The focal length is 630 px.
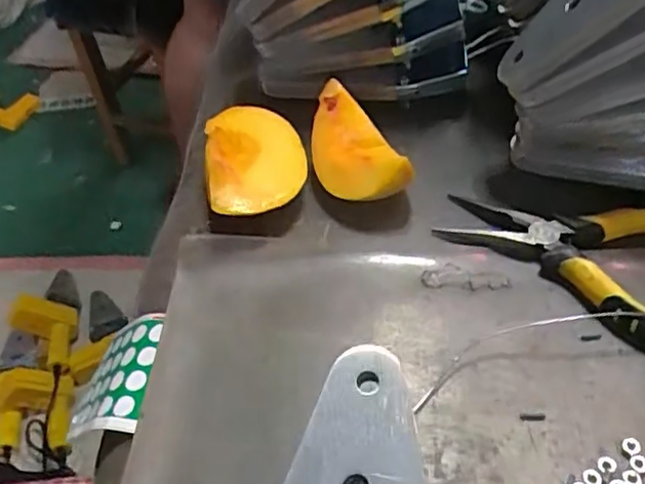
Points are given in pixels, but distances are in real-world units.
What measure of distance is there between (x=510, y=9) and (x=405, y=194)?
0.135m

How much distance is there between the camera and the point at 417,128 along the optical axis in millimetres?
396

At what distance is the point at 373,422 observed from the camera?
0.221 metres

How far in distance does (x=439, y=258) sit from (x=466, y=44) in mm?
149

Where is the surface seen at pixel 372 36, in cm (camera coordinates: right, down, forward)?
(3.1, -12.5, 38.0)

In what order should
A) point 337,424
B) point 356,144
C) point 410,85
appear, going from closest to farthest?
point 337,424 < point 356,144 < point 410,85

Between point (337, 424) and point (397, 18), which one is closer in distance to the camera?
point (337, 424)

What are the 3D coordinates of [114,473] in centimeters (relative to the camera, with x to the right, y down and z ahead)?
(-9.2, 10.3, 28.5)

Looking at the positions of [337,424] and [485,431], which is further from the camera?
[485,431]

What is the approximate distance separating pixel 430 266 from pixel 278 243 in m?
0.081

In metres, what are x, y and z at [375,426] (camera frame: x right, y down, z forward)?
(0.019, 0.065, 0.220)

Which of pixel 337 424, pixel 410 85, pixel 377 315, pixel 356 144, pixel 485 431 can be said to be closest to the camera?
pixel 337 424

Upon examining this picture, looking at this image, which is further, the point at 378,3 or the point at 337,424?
the point at 378,3

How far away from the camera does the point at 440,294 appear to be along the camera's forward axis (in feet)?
1.031

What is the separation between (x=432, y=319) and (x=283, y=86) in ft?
0.661

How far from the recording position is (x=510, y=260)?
12.75 inches

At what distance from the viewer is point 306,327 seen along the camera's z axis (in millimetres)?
306

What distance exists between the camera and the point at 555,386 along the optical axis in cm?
27.9

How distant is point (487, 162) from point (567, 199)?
0.052 m

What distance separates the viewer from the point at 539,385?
0.919 ft

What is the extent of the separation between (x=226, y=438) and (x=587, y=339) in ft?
0.564

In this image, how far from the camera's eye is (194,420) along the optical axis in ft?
0.917

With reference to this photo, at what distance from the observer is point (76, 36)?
124.9 centimetres
